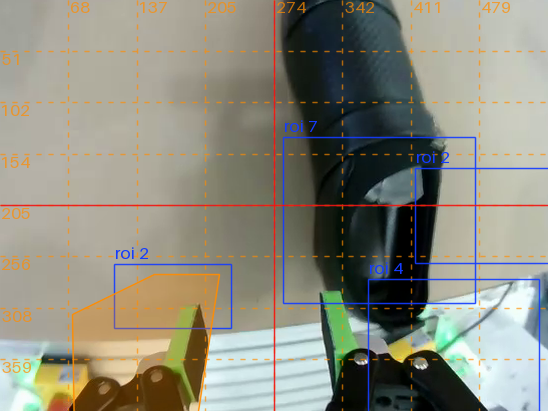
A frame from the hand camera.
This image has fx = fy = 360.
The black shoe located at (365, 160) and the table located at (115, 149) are 16.9cm apart.
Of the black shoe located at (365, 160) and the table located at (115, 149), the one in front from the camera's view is the black shoe.
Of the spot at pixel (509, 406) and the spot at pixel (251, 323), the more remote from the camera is the spot at pixel (509, 406).
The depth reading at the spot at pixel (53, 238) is 24.2cm.
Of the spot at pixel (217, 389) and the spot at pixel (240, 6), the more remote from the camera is the spot at pixel (217, 389).
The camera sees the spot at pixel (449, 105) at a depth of 28.4cm.
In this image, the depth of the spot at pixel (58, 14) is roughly 20.2cm.
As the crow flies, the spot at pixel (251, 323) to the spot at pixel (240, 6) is 24.9cm.
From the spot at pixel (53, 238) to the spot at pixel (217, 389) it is 33.8cm.
